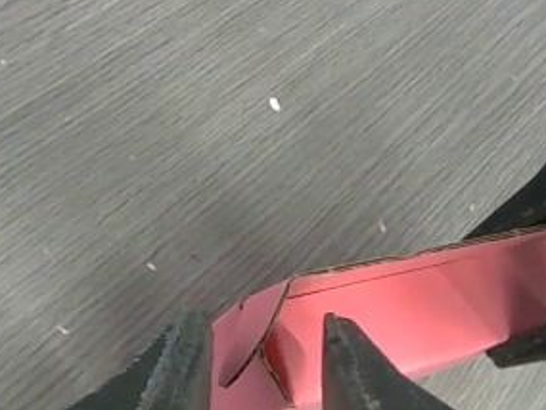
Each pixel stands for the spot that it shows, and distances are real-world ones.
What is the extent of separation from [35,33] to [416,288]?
14.8 cm

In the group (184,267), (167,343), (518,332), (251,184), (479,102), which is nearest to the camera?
(167,343)

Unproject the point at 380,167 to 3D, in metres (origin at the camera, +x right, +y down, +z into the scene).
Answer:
(0.042, -0.014, 0.296)

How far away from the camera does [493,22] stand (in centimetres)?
35.6

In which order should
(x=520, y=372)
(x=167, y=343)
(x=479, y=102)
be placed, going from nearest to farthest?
(x=167, y=343) → (x=520, y=372) → (x=479, y=102)

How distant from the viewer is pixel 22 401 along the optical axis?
0.209m

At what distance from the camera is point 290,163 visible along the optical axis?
0.276 meters

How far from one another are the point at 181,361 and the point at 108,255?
12.6cm

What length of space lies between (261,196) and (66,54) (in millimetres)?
80

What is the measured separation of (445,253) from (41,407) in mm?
120

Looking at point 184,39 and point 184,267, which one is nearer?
point 184,267

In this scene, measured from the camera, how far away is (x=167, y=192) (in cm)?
24.9

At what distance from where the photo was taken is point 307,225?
27.2cm

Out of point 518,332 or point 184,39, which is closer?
point 518,332

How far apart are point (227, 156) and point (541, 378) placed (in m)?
0.159

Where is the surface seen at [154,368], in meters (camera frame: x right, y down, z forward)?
(-0.017, 0.024, 0.110)

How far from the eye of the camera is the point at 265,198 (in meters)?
0.267

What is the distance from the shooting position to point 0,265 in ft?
0.713

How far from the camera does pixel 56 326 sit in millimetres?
219

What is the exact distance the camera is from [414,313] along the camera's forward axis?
17.9 centimetres

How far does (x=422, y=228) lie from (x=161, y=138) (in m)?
0.110

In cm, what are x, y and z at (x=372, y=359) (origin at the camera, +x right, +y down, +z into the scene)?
(1.5, 2.3, 11.3)

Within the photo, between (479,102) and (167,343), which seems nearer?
(167,343)
